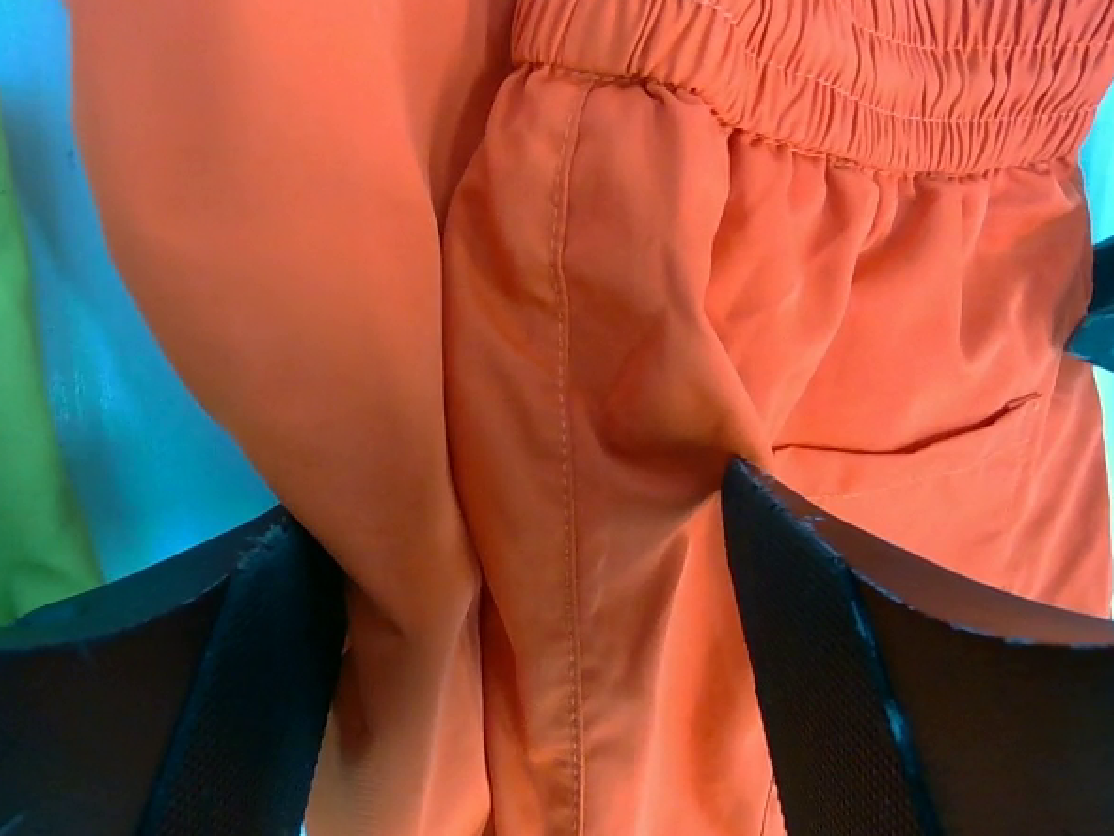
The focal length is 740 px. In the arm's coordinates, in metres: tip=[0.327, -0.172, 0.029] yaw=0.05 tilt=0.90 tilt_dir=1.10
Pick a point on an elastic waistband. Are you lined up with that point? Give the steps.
Elastic waistband: pixel (906, 66)
Going straight down, the gripper lands at: (539, 475)
Offset right in the picture ~ 0.092 m
Offset up in the picture ~ 0.089 m
Picture right, in the arm's axes = (cos(yaw), sin(yaw)) = (cos(0.05), sin(0.05)) = (0.999, 0.050)
Picture up, in the arm's axes = (-sin(yaw), cos(yaw)) = (-0.050, 0.999)
Move = offset right * picture right + offset up * picture up = 0.092 * (0.999, 0.050) + 0.089 * (-0.050, 0.999) = (0.087, 0.094) m
Target = tip + move = (0.327, -0.172) + (0.087, 0.094) = (0.414, -0.078) m
Distance to move = sqrt(0.087**2 + 0.094**2) = 0.128 m
Lined up (within 0.02 m)? 0.128 >= 0.02, so no
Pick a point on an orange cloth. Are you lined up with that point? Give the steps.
Orange cloth: pixel (670, 202)
Going straight down, the gripper lands at: (539, 475)
Offset right in the picture ~ 0.012 m
Offset up in the picture ~ 0.052 m
Picture right, in the arm's axes = (cos(yaw), sin(yaw)) = (cos(0.05), sin(0.05)) = (0.999, 0.050)
Picture up, in the arm's axes = (-sin(yaw), cos(yaw)) = (-0.050, 0.999)
Move = offset right * picture right + offset up * picture up = 0.012 * (0.999, 0.050) + 0.052 * (-0.050, 0.999) = (0.009, 0.053) m
Target = tip + move = (0.327, -0.172) + (0.009, 0.053) = (0.336, -0.119) m
Distance to move = sqrt(0.009**2 + 0.053**2) = 0.054 m
Lined up (within 0.02 m)? 0.054 >= 0.02, so no
